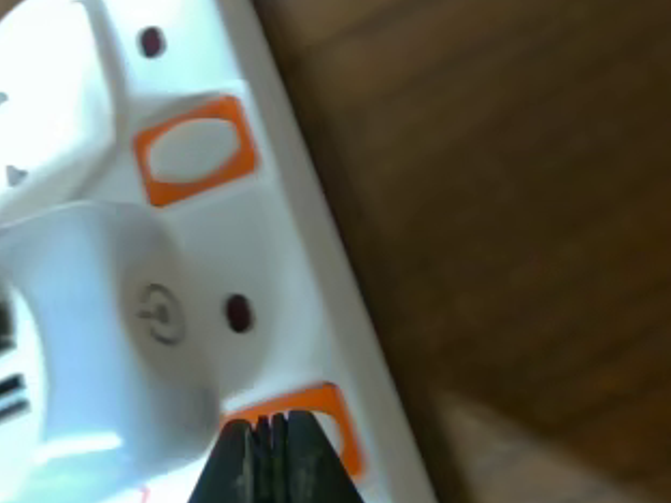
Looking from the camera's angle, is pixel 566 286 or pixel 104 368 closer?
pixel 104 368

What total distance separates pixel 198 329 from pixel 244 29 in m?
0.062

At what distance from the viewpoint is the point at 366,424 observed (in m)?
0.116

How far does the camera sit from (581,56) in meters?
0.121

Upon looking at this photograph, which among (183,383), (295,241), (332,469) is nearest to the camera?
(332,469)

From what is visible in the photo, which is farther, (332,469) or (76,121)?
(76,121)

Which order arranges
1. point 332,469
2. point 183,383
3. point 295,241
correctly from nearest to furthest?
point 332,469 → point 183,383 → point 295,241

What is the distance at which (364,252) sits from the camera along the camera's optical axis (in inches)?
5.35

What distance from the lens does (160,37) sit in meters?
0.129

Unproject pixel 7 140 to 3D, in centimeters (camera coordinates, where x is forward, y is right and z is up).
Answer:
(13.8, -6.8, 2.3)

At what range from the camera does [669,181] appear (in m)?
0.116

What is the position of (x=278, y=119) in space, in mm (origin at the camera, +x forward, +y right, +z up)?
(132, -11, 25)

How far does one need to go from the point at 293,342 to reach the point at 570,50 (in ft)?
0.223

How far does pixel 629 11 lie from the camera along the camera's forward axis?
0.118 meters

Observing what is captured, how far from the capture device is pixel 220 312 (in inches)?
4.64

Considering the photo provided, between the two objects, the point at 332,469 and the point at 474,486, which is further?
the point at 474,486

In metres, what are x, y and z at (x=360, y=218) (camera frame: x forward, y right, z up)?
(0.136, 0.004, 0.007)

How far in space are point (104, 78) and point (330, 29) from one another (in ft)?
0.152

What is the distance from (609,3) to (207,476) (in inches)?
3.87

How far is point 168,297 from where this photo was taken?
0.335 feet

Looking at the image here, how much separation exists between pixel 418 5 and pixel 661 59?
43 mm

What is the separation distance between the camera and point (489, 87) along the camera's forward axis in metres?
0.127

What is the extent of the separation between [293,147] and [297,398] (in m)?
0.047
